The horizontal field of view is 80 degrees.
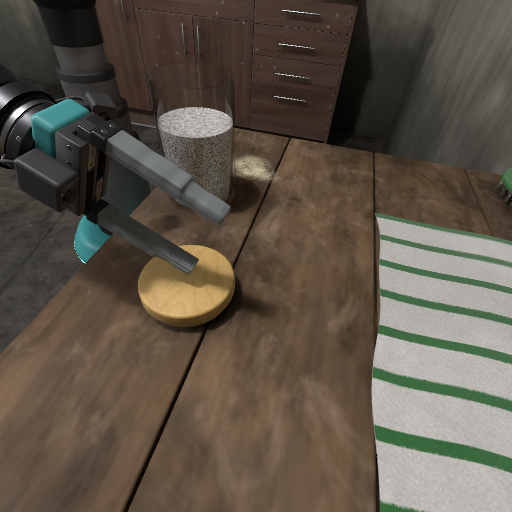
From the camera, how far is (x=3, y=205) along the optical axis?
1.593 m

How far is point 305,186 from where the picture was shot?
0.500 metres

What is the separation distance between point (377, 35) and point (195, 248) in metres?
2.389

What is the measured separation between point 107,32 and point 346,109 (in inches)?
68.09

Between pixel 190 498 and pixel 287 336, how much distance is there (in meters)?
0.150

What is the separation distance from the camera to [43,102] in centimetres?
23.1

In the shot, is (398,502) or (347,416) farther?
(347,416)

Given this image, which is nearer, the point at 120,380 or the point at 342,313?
the point at 120,380

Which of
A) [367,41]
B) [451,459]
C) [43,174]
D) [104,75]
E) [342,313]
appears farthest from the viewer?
[367,41]

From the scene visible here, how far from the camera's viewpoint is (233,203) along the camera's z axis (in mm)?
456

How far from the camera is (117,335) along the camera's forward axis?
29.5 cm

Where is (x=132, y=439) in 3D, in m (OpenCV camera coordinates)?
(-0.096, 0.142, 0.235)

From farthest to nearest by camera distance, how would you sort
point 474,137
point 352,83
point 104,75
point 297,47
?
1. point 352,83
2. point 297,47
3. point 474,137
4. point 104,75

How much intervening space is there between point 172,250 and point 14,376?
17.2cm

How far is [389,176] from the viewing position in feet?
1.768

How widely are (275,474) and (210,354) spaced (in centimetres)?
10.9

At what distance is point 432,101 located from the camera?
1.465 metres

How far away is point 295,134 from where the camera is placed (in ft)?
6.661

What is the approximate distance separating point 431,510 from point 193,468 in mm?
173

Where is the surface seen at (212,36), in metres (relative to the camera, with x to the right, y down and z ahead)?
(-0.254, -1.280, 1.766)

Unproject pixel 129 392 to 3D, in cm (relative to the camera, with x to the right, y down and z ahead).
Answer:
(-10.8, 11.7, 25.9)

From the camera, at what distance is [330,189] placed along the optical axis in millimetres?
498

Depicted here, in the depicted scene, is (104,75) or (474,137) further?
(474,137)
